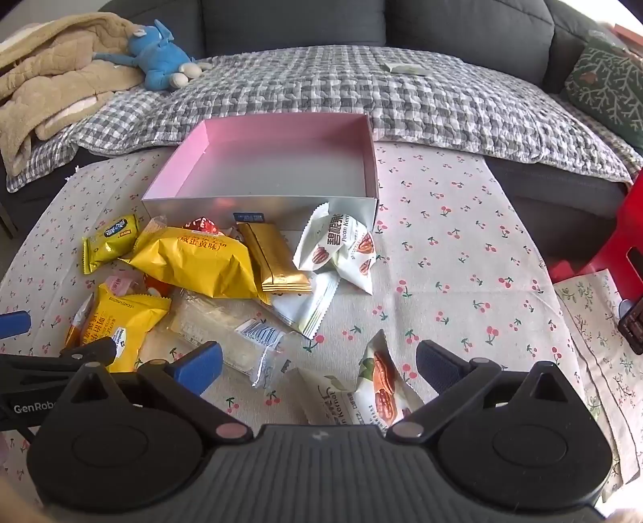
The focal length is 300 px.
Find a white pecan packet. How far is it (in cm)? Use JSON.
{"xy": [336, 238], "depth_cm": 23.0}
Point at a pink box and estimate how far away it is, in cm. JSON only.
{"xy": [275, 166], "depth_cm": 37.6}
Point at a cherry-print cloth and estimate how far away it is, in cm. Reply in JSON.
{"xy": [461, 276], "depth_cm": 26.3}
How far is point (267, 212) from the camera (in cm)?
28.5
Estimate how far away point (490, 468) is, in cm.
3.9
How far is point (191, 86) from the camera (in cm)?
50.8
